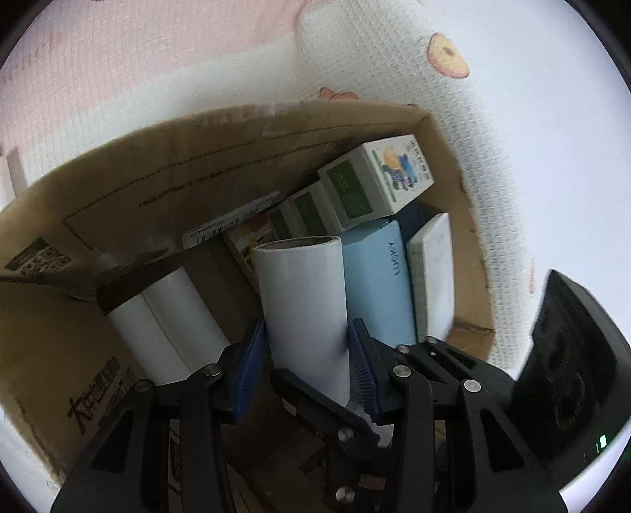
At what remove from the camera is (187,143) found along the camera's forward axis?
61 mm

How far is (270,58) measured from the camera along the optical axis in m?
0.25

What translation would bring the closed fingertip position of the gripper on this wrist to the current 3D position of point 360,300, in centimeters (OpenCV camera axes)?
(3.3, -0.8, 3.2)

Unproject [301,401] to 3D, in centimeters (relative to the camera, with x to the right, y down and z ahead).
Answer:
(-0.6, 7.0, 10.7)

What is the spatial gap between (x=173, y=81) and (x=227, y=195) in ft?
0.80

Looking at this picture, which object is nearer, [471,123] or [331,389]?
[331,389]

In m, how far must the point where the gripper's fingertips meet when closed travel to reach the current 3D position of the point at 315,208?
0.10

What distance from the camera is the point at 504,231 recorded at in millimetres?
189

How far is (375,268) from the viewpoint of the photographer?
0.16 meters

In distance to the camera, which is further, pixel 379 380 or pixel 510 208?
pixel 510 208

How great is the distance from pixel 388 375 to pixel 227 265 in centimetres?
20.7

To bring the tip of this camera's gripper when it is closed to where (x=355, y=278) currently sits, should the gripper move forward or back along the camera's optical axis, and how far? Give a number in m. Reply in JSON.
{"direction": "forward", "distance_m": 0.028}

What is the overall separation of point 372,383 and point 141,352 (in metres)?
0.20

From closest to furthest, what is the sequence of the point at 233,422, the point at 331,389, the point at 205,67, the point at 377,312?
the point at 233,422, the point at 331,389, the point at 377,312, the point at 205,67

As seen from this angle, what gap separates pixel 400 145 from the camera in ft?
0.54

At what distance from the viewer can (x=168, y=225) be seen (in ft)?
0.38

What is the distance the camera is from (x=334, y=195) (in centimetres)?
17.4

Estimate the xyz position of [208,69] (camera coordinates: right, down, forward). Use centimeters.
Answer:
(-14.2, -26.2, 22.9)

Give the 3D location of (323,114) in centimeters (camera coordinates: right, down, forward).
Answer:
(0.5, -6.6, 9.5)

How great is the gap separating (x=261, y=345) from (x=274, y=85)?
1.084ft

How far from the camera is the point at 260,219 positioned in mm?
244

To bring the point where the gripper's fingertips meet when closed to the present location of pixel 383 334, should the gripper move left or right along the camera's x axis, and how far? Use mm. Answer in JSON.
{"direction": "right", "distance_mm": 53}

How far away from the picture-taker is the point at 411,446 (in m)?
0.04

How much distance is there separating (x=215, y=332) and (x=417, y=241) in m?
0.21

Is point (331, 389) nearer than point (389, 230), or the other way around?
point (331, 389)

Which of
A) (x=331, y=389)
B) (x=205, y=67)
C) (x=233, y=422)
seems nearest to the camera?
(x=233, y=422)

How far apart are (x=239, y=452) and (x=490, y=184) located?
39.8cm
